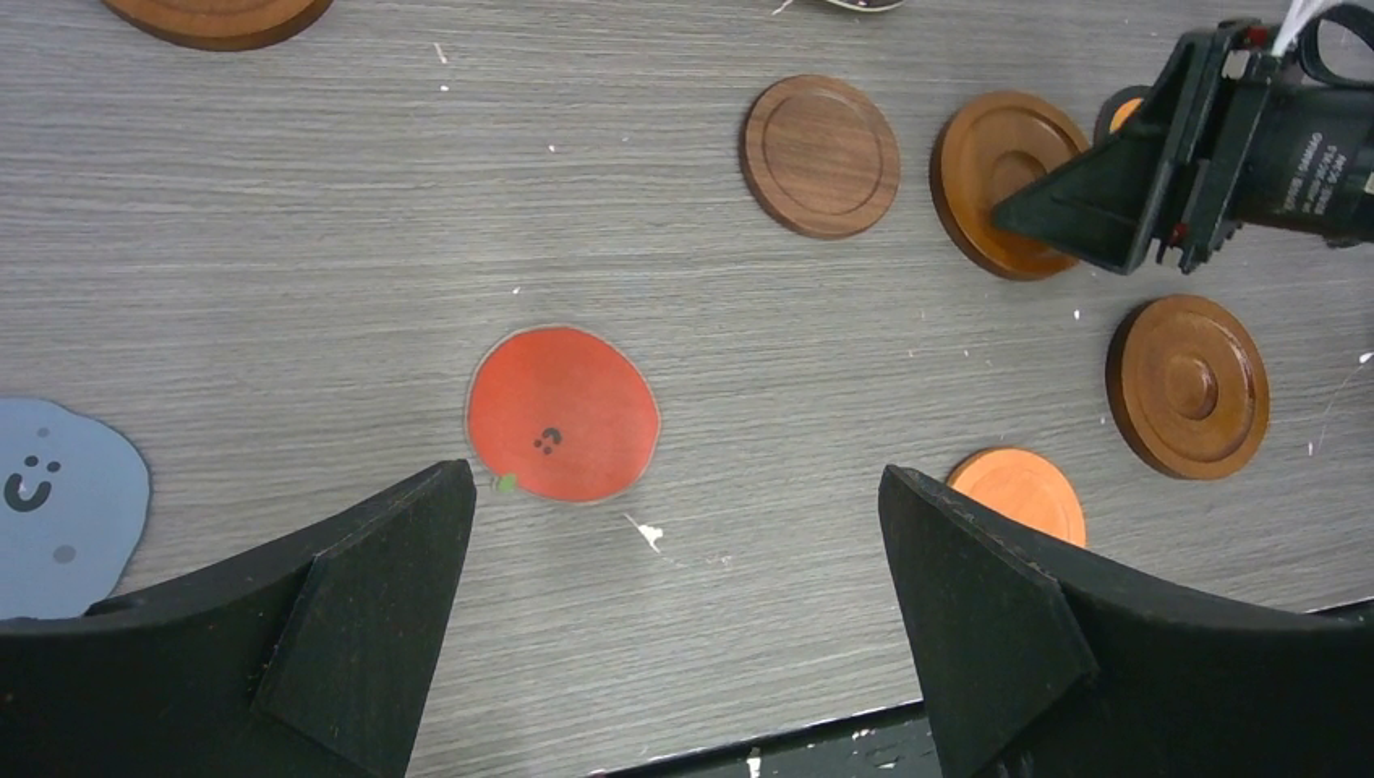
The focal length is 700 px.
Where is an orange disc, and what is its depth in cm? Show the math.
Position in the image: (559, 401)
Edge pixels: (473, 384), (656, 445)
Size in the image = sqrt((656 - 473)^2 + (445 - 384)^2) = 193 px
Actual size: about 8.7 cm
Distance from the camera = focal length * actual size / size in the image = 700 * 8.7 / 193 = 31.6 cm
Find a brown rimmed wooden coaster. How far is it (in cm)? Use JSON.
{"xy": [1008, 138], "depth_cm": 39.5}
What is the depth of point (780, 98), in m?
0.362
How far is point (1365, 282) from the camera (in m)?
0.466
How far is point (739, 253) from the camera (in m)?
0.352
